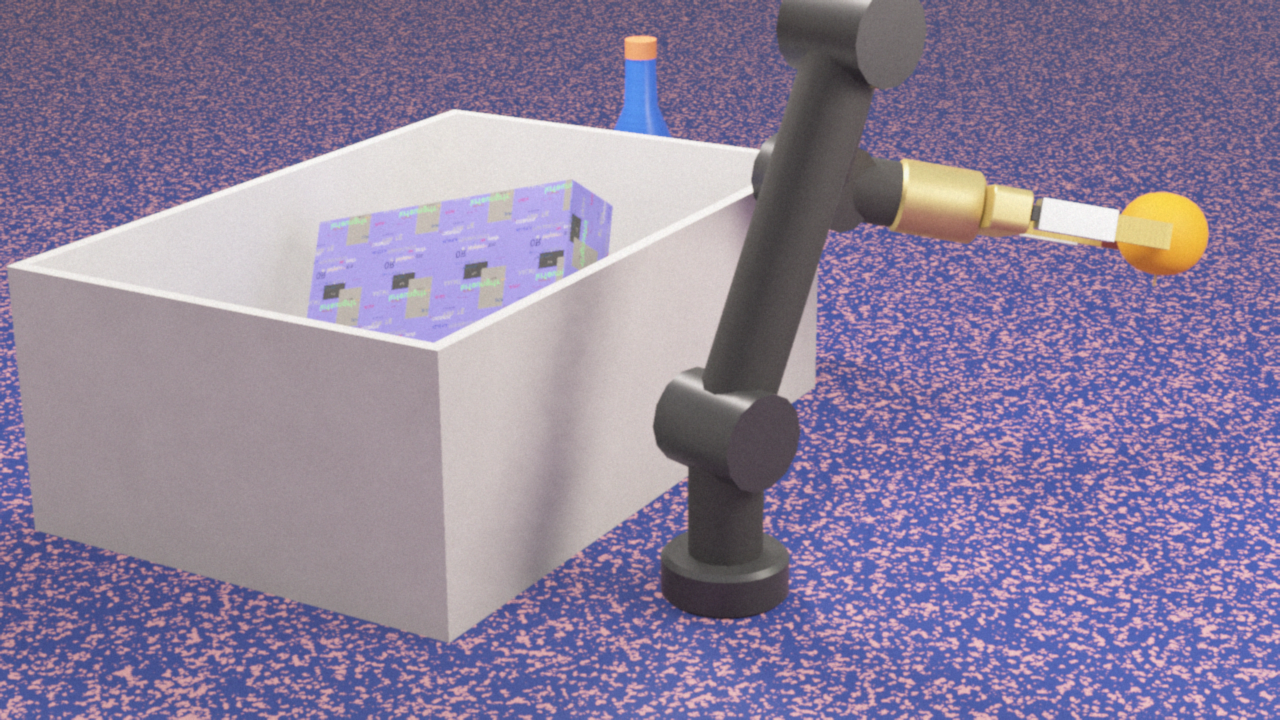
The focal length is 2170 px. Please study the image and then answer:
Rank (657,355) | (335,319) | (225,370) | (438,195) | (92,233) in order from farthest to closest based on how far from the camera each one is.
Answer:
(92,233), (438,195), (335,319), (657,355), (225,370)

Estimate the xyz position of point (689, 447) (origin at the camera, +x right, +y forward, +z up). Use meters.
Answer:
(0.035, 1.549, -0.063)

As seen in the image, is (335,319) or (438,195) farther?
(438,195)

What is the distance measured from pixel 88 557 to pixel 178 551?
8.0 cm

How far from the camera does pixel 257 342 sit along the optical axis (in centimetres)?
154.6

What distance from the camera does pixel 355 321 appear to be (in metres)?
1.851

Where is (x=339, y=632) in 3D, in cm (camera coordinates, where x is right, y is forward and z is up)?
(-21.6, 155.5, -19.6)

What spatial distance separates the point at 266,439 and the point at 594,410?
0.839ft

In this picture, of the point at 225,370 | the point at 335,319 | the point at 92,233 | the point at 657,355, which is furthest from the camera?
the point at 92,233

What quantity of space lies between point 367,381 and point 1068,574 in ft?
1.809

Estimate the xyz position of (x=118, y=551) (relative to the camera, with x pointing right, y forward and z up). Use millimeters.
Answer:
(-406, 1685, -149)

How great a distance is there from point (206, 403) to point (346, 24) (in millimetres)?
2236

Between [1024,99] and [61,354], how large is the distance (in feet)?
6.067

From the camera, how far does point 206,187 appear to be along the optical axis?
271.7 cm

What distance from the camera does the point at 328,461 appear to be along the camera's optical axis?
154.6cm

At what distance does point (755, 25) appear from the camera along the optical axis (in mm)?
3705

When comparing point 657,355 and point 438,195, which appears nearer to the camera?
point 657,355

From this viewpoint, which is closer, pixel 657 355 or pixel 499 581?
pixel 499 581

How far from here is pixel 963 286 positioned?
2317 mm

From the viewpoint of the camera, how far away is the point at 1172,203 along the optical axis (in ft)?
6.017

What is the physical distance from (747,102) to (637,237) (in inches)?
44.37

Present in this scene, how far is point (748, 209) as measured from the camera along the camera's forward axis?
1844mm

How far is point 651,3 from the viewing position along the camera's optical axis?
390.7 centimetres
